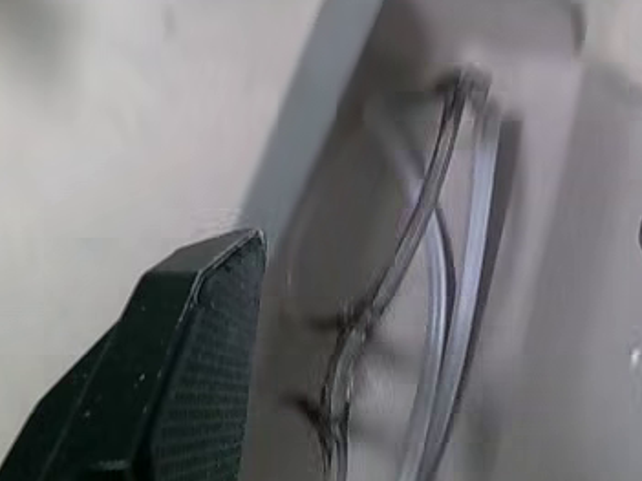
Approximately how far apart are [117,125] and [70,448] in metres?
0.138

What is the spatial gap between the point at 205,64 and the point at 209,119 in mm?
16

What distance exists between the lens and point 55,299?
17.9cm

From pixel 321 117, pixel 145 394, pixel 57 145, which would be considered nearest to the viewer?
pixel 145 394

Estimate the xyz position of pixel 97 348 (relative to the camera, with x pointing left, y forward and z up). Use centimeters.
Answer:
(2.1, 7.2, -1.0)

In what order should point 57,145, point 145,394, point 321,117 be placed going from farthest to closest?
point 57,145
point 321,117
point 145,394

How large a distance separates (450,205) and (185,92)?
0.251ft

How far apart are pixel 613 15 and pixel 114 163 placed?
0.430 ft

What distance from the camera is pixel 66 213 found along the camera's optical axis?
0.607 feet

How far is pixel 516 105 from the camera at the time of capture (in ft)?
0.548

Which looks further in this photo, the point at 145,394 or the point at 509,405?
the point at 509,405

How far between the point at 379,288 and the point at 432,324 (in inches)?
0.55

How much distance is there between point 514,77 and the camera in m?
0.169

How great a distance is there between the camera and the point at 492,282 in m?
0.155

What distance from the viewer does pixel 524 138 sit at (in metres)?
0.164

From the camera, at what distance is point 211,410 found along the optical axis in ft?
0.253

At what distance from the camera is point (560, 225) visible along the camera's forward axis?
0.158 m

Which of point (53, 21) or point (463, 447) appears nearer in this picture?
point (463, 447)

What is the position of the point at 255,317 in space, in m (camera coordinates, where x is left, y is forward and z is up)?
(0.009, 0.098, -0.010)

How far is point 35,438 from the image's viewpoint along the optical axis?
0.215 feet

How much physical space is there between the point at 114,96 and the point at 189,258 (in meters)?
0.117

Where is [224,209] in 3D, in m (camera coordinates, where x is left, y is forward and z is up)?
(0.023, 0.175, 0.008)
